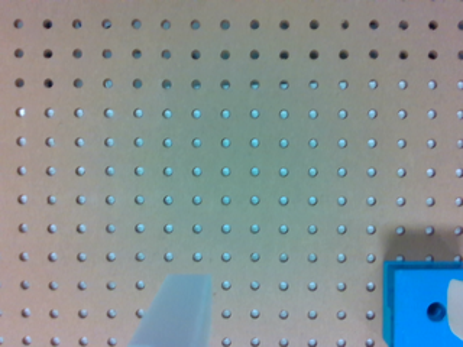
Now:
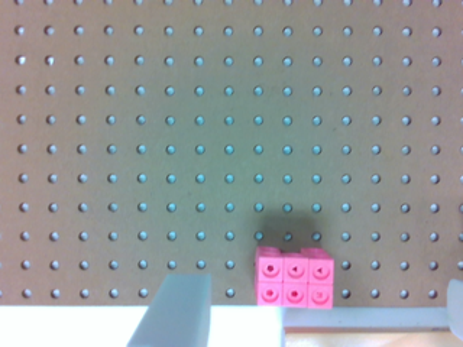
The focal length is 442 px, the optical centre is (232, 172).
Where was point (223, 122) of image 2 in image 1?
[105, 287]
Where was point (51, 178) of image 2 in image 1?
out of view
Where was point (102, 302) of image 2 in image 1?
out of view
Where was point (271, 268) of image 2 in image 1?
out of view
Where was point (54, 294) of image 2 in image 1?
out of view
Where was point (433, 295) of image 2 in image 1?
out of view
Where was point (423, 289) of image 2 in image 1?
out of view
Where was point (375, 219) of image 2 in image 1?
out of view
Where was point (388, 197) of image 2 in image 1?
out of view
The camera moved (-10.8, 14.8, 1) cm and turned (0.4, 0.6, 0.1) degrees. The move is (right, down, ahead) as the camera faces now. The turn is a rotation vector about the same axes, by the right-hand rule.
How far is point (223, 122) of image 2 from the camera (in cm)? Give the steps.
Match in image 1: (105, 287)
Lens distortion: small
Without the rotation = (105, 287) rotated by (-0.4, -0.6, -0.1) degrees = (100, 291)
Parallax in y = 291 - 122 = 169 px
Pixels from centre = 291 - 172 = 119 px
Depth = (focal length × move down - pixels from centre × move ahead) / parallax = (442 × 14.8 - 119 × 1) / 169 = (6541.6 - 119) / 169 = 6422.6 / 169 = 38.0 cm
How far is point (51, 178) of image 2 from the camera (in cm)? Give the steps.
Match in image 1: out of view, so can't triangulate
Estimated depth ≈ 38.3 cm
